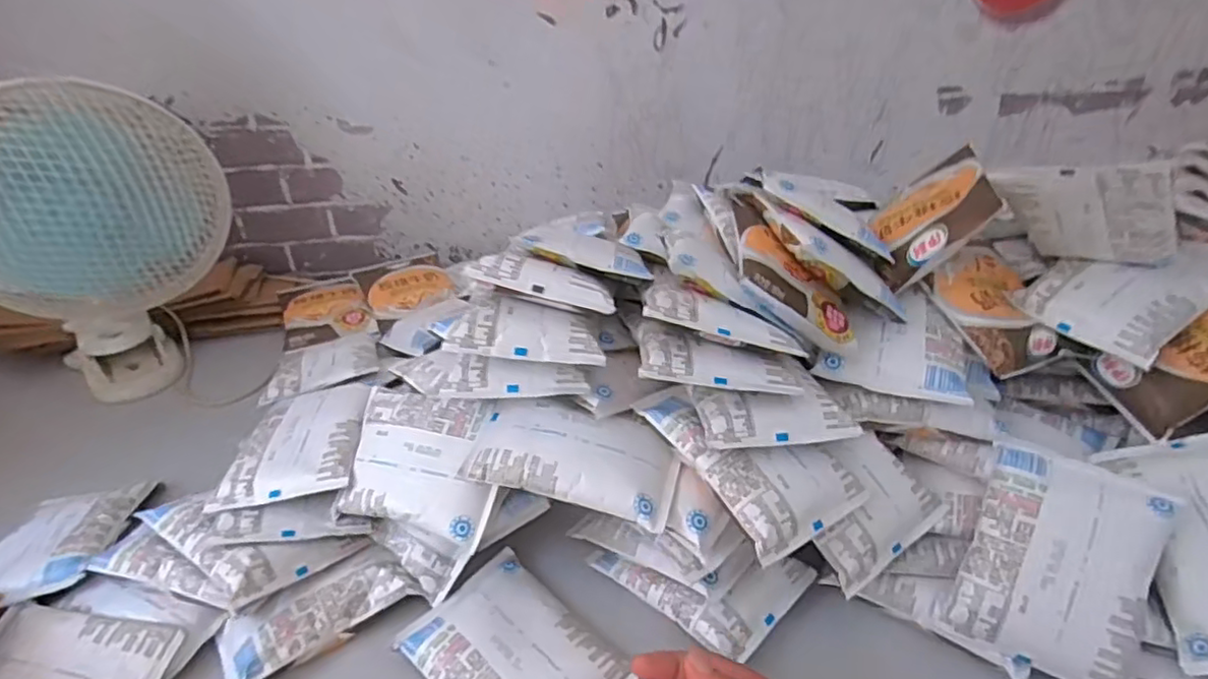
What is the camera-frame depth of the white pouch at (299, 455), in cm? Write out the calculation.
Edge pixels: (206, 510), (372, 388)
Physical size across the line of sight ≈ 15.5 cm
Size in pixels = sqrt((372 - 206)^2 + (510 - 388)^2) = 206 px
Focal length ≈ 650 px
Depth = focal length * physical size / size in pixels = 650 * 15.5 / 206 = 48.9 cm
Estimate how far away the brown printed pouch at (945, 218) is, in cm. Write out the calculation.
Edge pixels: (877, 269), (991, 183)
Physical size across the line of sight ≈ 10.3 cm
Size in pixels = sqrt((991 - 877)^2 + (269 - 183)^2) = 143 px
Depth = focal length * physical size / size in pixels = 650 * 10.3 / 143 = 46.8 cm
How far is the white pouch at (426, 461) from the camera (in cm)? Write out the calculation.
Edge pixels: (481, 401), (441, 540)
Physical size across the line of sight ≈ 10.0 cm
Size in pixels = sqrt((481 - 441)^2 + (540 - 401)^2) = 145 px
Depth = focal length * physical size / size in pixels = 650 * 10.0 / 145 = 44.8 cm
